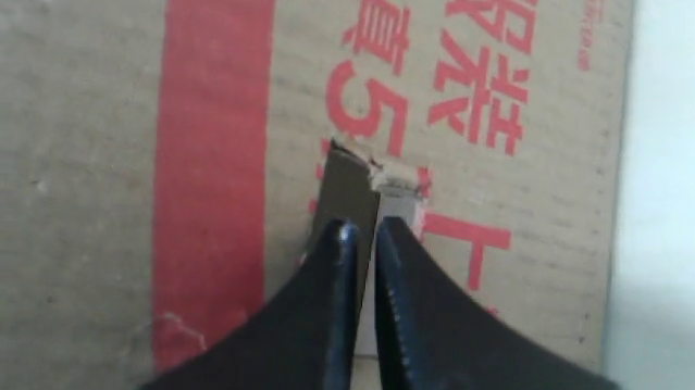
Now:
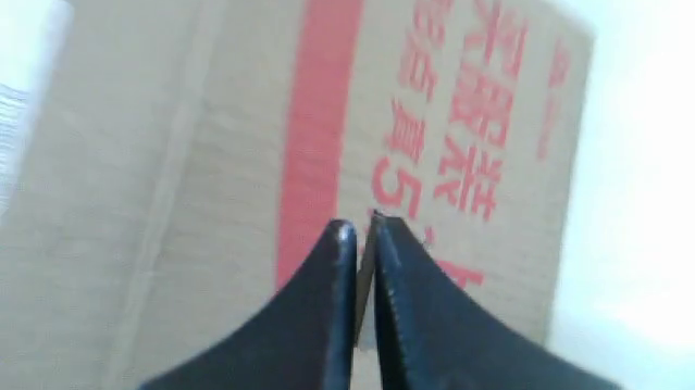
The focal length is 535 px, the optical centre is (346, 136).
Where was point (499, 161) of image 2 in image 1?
[525, 71]
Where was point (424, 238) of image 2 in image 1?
[417, 182]
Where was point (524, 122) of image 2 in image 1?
[558, 17]
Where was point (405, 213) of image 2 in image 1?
[384, 147]
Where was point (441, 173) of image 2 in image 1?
[437, 87]
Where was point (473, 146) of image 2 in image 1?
[485, 49]
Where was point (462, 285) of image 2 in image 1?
[480, 246]
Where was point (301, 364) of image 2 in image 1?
on the gripper
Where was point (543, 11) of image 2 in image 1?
out of view
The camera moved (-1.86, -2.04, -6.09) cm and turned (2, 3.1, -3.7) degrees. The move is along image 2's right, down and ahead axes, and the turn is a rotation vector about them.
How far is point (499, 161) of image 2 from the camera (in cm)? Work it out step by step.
Same point in image 1: (525, 71)
Lens distortion: small
With the camera's turn undone = (525, 71) rotated by (-2, -3.1, 3.7) degrees = (496, 101)
Shift in y = 101 - 161 = -60 px
Pixels from centre = 101 - 136 = -35 px
Depth = (focal length × move down - pixels from centre × move ahead) / shift = (535 × (-2.04) - (-35) × (-6.09)) / (-60) = (-1091.4 - 213.15) / (-60) = -1304.55 / (-60) = 21.7 cm
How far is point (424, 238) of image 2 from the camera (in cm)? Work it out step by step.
Same point in image 1: (417, 182)
Lens distortion: small
With the camera's turn undone = (417, 182) rotated by (-2, -3.1, 3.7) degrees = (384, 204)
Shift in x = 384 - 424 = -40 px
Pixels from centre = 384 - 346 = 38 px
Depth = (focal length × move right - pixels from centre × move ahead) / shift = (535 × (-1.86) - 38 × (-6.09)) / (-40) = (-995.1 - (-231.42)) / (-40) = -763.68 / (-40) = 19.1 cm
